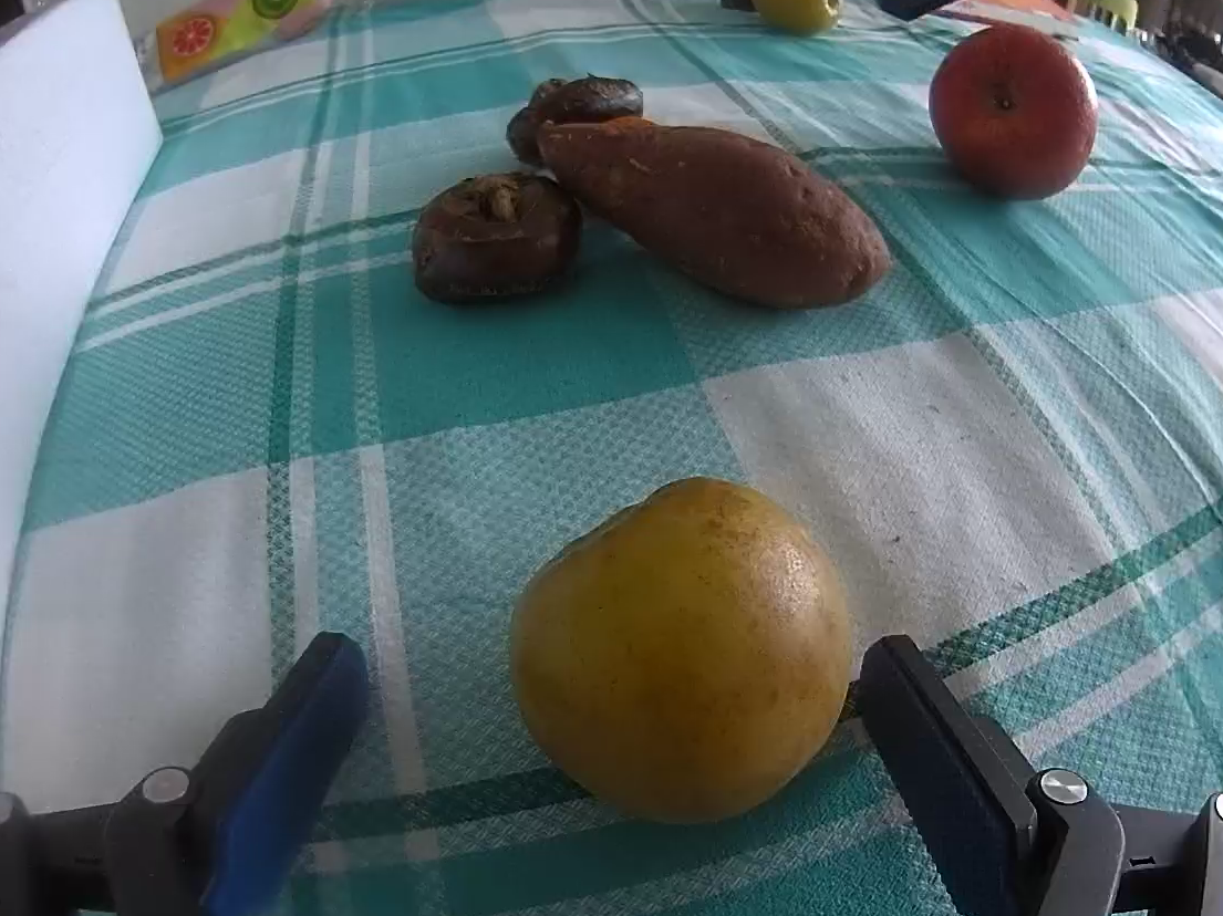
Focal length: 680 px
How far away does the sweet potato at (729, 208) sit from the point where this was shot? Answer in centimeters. Roughly 15 cm.
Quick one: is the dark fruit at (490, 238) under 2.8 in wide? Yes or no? Yes
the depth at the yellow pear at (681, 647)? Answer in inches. The depth is 3 in.
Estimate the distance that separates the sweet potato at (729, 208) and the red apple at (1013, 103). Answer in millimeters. I get 132 mm.
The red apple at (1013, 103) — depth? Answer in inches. 7 in.
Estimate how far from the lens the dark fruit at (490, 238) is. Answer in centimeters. 16 cm.
